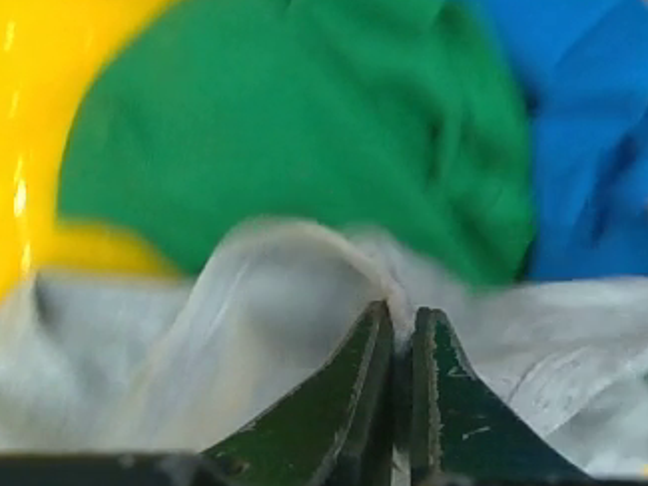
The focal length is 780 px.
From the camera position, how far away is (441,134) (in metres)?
0.275

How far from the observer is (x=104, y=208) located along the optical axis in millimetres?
291

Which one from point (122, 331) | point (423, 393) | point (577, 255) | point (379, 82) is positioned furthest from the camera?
point (577, 255)

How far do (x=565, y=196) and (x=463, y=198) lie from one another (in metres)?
0.040

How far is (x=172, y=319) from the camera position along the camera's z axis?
0.949 feet

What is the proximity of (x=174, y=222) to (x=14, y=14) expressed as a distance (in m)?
0.101

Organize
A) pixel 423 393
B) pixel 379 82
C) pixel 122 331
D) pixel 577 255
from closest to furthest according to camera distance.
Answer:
pixel 423 393, pixel 379 82, pixel 122 331, pixel 577 255

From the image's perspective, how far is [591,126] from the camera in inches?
11.09

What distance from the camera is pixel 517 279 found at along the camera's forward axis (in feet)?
0.993

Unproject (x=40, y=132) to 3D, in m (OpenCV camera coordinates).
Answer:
(-0.103, -0.041, 0.305)

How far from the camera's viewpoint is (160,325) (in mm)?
290

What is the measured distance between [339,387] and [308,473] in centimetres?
2.9

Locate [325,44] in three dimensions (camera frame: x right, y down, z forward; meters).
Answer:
(0.001, -0.066, 0.261)

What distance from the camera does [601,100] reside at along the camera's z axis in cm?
27.4

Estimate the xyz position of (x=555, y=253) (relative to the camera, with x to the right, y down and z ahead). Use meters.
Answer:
(0.089, 0.004, 0.293)

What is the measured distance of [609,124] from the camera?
27.9cm

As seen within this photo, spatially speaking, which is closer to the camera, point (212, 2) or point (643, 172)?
point (212, 2)

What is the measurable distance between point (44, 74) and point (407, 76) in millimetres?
140

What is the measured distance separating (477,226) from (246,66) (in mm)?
104

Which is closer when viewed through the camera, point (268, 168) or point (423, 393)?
point (423, 393)

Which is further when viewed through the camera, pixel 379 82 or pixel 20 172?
pixel 20 172

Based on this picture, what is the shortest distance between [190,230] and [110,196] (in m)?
0.031

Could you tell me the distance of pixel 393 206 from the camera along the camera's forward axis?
278 millimetres
